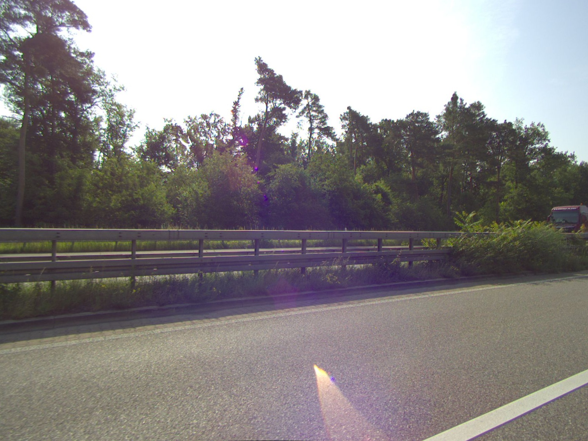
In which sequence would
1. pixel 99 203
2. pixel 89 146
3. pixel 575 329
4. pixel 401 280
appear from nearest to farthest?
pixel 575 329
pixel 401 280
pixel 99 203
pixel 89 146

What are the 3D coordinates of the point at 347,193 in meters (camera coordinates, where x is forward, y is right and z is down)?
(44.61, 6.41, -3.16)

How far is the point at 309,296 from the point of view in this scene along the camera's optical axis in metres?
7.54

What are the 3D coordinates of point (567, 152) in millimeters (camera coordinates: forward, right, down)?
(67720, 48921, -11750)

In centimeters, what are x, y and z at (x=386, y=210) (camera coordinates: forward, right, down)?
(4852, 1209, -128)

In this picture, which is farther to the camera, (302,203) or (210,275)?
(302,203)

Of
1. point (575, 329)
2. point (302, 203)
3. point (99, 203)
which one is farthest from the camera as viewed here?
point (302, 203)

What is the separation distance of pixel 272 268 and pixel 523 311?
4749mm

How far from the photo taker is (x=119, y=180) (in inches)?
1378

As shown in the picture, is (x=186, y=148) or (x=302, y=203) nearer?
(x=302, y=203)

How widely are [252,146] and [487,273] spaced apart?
41.9 meters

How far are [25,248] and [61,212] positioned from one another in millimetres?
12894

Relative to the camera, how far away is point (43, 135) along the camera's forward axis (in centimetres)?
3440

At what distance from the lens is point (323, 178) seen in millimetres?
44674

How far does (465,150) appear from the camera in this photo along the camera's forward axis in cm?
5452

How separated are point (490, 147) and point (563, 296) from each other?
58.0 meters

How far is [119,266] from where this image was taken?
6429mm

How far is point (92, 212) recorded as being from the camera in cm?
3119

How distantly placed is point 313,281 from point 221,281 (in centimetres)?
205

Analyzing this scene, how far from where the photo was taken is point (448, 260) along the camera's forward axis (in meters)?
11.2

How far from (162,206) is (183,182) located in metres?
7.32

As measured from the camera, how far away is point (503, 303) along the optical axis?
749 cm

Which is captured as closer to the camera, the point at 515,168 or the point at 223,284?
the point at 223,284
